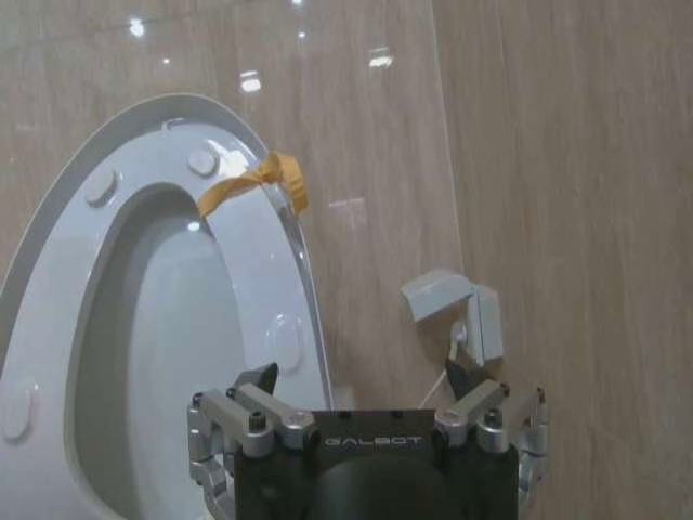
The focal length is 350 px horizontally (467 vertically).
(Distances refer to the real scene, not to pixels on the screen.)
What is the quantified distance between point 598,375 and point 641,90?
217 millimetres

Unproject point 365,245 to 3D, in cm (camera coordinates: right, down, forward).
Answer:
(3.2, -3.0, 71.3)

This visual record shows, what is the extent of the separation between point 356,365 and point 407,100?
41.9 centimetres

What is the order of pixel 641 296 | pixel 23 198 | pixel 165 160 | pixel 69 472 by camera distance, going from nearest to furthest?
pixel 641 296, pixel 69 472, pixel 165 160, pixel 23 198

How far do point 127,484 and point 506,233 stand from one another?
1.891 feet

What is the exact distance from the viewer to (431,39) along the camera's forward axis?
722 millimetres

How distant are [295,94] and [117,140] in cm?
33.9

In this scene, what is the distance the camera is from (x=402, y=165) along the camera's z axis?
71.6cm

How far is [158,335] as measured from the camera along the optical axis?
0.454 m

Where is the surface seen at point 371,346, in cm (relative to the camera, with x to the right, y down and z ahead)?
(4.5, 12.2, 71.0)

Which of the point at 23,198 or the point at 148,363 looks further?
the point at 23,198

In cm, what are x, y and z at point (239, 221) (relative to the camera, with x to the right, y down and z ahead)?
(-13.0, -3.9, 41.8)

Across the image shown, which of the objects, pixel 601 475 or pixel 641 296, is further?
pixel 601 475

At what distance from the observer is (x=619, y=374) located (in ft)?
1.135

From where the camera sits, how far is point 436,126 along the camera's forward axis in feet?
2.353

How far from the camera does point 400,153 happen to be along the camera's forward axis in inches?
28.20

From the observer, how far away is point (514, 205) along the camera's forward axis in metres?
0.512

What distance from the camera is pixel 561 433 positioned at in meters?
0.454

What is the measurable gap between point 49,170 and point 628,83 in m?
0.928

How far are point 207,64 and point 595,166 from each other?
0.682 metres

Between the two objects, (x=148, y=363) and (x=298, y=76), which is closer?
(x=148, y=363)

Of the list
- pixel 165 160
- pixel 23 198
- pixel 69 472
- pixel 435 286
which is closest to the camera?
pixel 69 472

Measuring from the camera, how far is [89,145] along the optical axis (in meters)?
0.473
